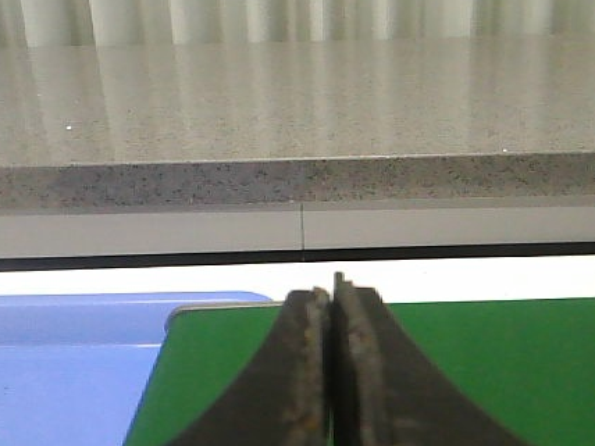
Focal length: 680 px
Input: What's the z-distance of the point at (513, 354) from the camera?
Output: 348 mm
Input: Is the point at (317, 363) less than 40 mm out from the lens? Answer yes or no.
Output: no
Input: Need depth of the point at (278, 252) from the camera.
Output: 604 mm
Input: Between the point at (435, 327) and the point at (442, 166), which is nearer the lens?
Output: the point at (435, 327)
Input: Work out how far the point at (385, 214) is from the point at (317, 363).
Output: 490 mm
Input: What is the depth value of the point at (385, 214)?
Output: 579 mm
